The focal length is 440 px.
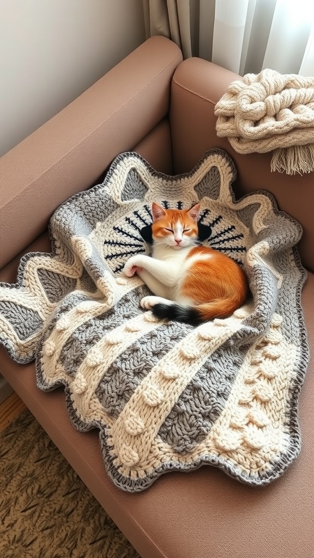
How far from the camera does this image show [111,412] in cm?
86

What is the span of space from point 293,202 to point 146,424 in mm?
646

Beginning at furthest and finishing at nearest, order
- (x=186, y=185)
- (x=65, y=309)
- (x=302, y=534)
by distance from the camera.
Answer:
(x=186, y=185)
(x=65, y=309)
(x=302, y=534)

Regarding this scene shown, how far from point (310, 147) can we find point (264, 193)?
0.16 metres

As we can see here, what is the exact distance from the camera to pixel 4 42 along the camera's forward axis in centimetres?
110

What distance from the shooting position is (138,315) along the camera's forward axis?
100 centimetres

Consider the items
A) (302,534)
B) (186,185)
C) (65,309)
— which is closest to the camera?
(302,534)

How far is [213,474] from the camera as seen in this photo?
2.65 ft

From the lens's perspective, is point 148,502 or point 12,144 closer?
point 148,502

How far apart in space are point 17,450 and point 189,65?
1.22 metres

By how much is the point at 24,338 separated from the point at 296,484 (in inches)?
24.9

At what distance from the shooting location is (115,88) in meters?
1.15

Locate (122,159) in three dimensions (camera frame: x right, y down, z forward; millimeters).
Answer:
(-92, -318, 1166)

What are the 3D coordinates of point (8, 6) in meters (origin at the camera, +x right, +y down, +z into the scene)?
(-0.36, -0.67, 1.07)

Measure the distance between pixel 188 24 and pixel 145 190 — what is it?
1.62 feet

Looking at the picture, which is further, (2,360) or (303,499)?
(2,360)

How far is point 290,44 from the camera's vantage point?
1.22 m

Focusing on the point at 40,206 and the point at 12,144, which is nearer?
the point at 40,206

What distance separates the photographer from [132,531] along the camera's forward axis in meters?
0.81

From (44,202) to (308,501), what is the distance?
0.85 m

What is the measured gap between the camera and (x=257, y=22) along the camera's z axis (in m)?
1.28

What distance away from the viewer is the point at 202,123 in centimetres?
117

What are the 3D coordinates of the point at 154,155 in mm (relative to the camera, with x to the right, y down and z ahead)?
(-9, -365, 1285)
